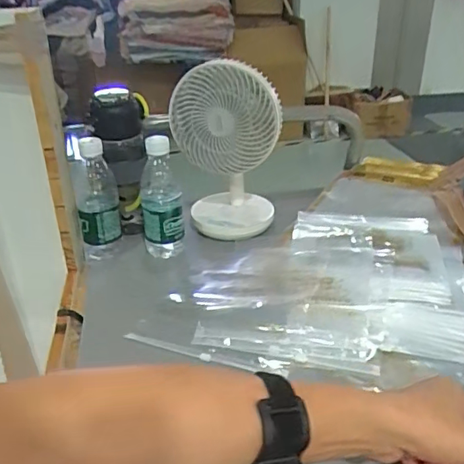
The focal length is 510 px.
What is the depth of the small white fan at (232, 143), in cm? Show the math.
Edges: (212, 59), (254, 236)
Actual size ≈ 26.9 cm
Size in the image = √((254 - 212)² + (236 - 59)²) = 182 px
Depth = focal length × actual size / size in the image = 510 × 26.9 / 182 = 75.4 cm
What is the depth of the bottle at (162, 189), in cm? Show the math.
Edges: (155, 134), (167, 258)
Actual size ≈ 17.9 cm
Size in the image = √((167 - 155)² + (258 - 134)²) = 125 px
Depth = focal length × actual size / size in the image = 510 × 17.9 / 125 = 73.0 cm
